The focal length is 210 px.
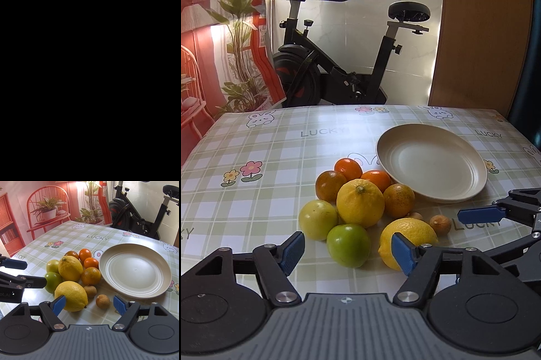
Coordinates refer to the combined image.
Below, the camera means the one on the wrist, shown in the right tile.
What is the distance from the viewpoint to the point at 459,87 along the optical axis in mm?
612

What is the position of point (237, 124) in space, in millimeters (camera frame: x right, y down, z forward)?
(-299, -139, 429)

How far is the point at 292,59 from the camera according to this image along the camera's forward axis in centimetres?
101.7

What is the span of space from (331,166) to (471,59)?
1.955ft

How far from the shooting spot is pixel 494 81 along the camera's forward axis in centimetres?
53.7

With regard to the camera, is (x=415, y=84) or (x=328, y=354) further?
(x=415, y=84)

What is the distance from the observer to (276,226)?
243 millimetres

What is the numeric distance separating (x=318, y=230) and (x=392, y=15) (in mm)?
928

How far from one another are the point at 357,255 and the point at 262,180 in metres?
0.198

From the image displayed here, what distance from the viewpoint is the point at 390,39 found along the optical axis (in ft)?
2.695

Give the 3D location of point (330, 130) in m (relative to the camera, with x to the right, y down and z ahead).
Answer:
(-0.059, -0.098, 0.404)

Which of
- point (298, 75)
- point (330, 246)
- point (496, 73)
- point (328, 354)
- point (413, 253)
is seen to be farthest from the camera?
point (298, 75)

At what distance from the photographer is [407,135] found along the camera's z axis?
1.245 ft

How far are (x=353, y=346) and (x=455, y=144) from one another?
39.0 centimetres

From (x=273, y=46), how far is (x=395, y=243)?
62.92 inches

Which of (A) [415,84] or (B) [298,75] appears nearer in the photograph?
(B) [298,75]

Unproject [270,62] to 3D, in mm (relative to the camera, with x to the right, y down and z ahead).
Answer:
(-512, -689, 978)

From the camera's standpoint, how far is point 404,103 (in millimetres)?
1297

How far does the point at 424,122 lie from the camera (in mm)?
450

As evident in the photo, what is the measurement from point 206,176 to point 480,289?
405 mm

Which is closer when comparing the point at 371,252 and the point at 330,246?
the point at 330,246

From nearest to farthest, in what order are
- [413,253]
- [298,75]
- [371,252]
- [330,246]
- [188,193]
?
[413,253] < [330,246] < [371,252] < [188,193] < [298,75]

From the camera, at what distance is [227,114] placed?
47.8cm
